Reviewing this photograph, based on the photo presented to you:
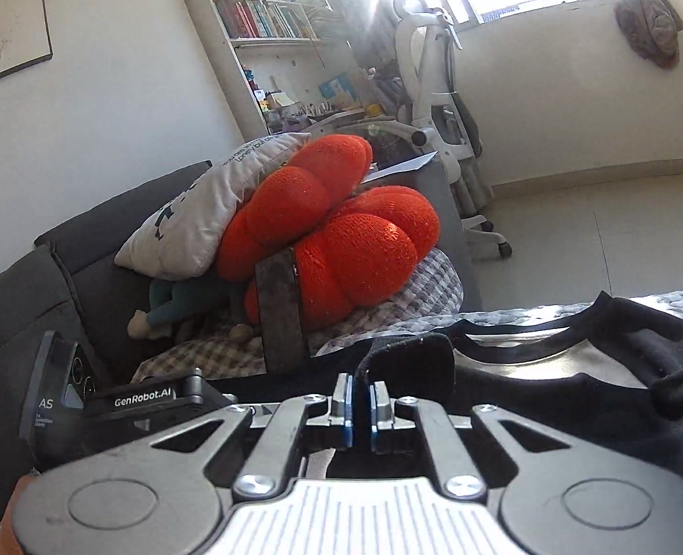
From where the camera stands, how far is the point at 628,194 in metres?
1.29

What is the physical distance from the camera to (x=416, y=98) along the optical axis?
106.8cm

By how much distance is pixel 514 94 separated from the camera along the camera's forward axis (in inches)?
64.33

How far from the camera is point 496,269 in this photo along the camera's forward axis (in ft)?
4.11

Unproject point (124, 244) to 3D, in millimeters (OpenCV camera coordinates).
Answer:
(-492, -79, 700)

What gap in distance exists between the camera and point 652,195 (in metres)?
1.18

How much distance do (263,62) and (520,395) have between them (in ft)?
5.95

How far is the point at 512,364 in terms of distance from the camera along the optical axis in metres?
0.27

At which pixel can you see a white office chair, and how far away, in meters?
(432, 97), 1.100 meters

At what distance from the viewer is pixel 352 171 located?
0.55m

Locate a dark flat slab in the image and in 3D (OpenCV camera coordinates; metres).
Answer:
[279,308], at (-0.082, 0.041, 0.465)

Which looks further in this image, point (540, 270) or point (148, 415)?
point (540, 270)

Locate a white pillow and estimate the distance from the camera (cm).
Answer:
[203,208], 55.4 cm

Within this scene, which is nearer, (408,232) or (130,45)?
(408,232)

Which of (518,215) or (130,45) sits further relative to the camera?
(518,215)

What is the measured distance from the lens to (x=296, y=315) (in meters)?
0.45

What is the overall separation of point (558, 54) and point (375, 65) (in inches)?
41.03

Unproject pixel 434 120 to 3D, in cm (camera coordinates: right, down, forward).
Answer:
(31.4, -54.5, 112.1)

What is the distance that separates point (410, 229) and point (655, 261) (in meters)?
0.98

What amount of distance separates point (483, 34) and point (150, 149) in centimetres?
178.7
